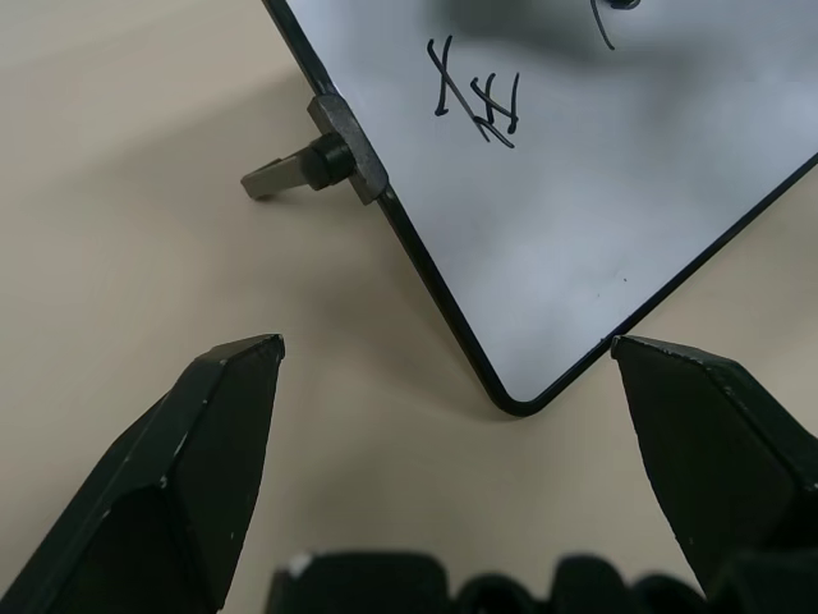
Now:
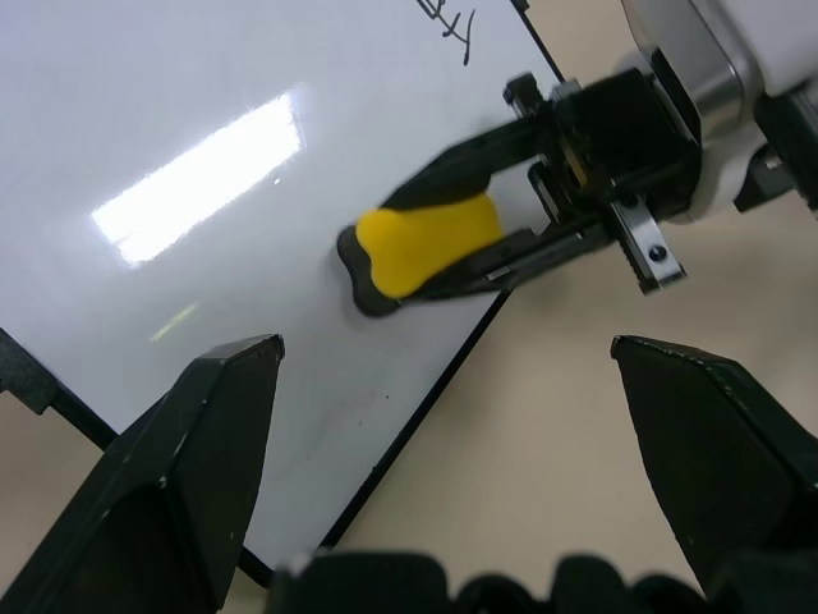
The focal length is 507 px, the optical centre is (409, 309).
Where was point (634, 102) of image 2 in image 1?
out of view
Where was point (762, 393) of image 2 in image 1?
on the gripper
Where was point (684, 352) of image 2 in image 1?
on the gripper
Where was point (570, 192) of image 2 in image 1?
out of view
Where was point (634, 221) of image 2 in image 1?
out of view
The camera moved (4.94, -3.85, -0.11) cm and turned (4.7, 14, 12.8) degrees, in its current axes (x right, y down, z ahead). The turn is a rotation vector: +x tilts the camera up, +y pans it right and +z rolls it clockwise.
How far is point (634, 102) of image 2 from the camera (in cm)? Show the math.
In image 1: out of view, so can't triangulate
Depth ≈ 15.4 cm
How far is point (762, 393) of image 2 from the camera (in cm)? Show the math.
In image 1: it moves with the camera, so can't triangulate
Depth ≈ 7.1 cm
